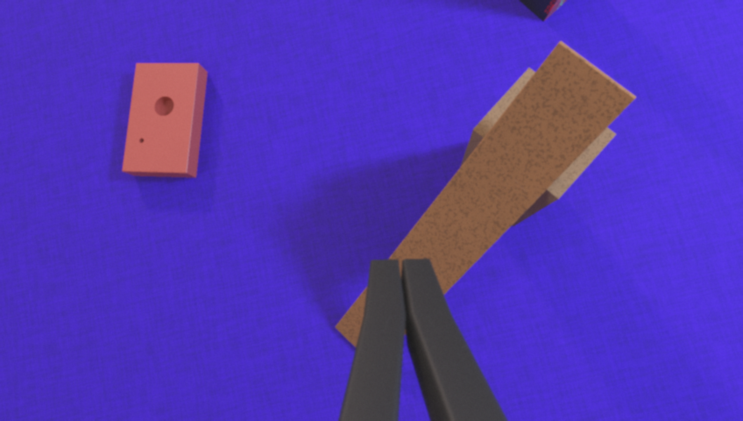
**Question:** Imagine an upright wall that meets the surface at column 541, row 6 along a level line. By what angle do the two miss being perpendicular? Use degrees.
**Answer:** 74 degrees

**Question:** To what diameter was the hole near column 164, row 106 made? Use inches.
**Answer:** 0.7 inches

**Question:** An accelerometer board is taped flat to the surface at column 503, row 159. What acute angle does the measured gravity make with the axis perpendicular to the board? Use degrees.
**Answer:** 40 degrees

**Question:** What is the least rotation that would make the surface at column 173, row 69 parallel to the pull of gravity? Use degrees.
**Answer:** 90 degrees

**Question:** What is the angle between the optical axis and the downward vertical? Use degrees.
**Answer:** 11 degrees

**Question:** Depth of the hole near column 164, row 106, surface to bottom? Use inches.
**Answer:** 0.3 inches

